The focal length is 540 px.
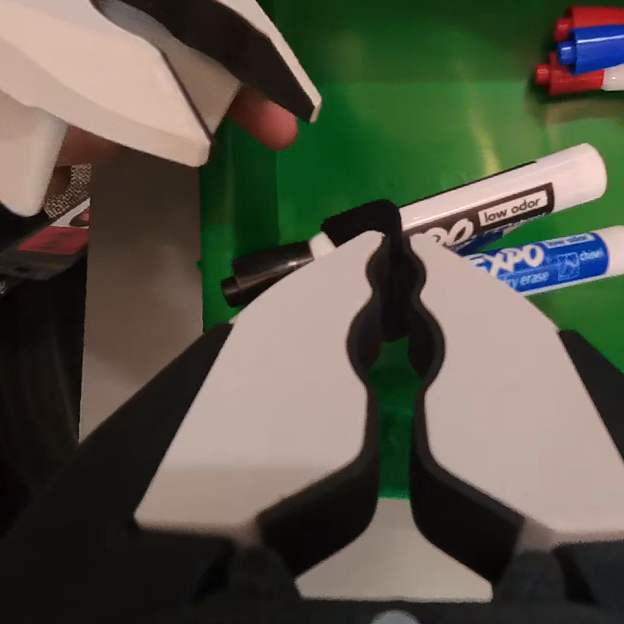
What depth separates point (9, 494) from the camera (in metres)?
0.380

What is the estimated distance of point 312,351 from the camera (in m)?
0.093

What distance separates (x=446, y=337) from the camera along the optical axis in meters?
0.093

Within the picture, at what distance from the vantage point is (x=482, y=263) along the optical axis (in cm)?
16.4

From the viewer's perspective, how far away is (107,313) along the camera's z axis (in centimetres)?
30.7

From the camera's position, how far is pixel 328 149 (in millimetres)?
263
